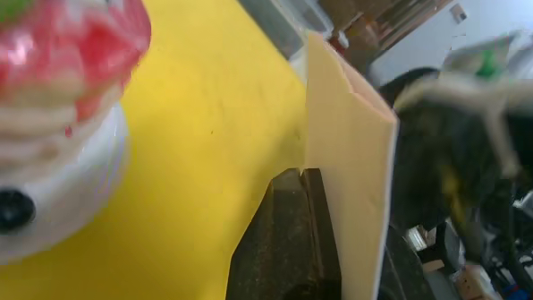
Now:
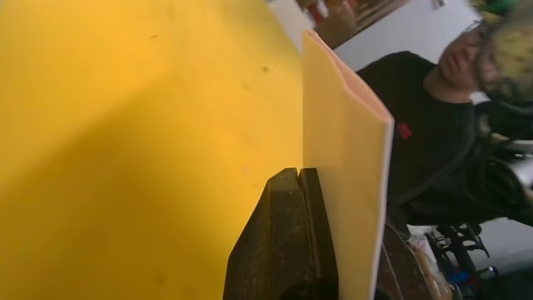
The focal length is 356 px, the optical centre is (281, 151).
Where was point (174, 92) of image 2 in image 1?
[224, 186]
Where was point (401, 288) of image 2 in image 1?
on the gripper
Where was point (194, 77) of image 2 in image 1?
[238, 165]
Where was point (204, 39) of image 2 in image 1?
[242, 125]
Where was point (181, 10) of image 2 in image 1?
[221, 103]
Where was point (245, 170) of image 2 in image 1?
hidden
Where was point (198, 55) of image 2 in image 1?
[238, 142]
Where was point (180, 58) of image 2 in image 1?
[225, 151]
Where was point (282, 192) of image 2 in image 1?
on the gripper
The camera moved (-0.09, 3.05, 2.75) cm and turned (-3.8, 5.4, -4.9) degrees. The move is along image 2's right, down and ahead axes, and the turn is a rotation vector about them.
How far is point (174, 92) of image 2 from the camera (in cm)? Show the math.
Same point in image 1: (224, 186)
Lens distortion: small
Without the rotation = (224, 186) rotated by (3.8, -5.4, 4.9) degrees = (187, 156)
Shift in y = 156 - 92 = 64 px
Pixels from centre = 156 - 151 = 5 px
Depth = (focal length * move down - pixels from centre * move ahead) / shift = (356 * 3.05 - 5 * 2.75) / 64 = (1085.8 - 13.75) / 64 = 1072.05 / 64 = 16.8 cm
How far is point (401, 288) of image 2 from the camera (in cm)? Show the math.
Same point in image 1: it moves with the camera, so can't triangulate
Depth: about 5.8 cm
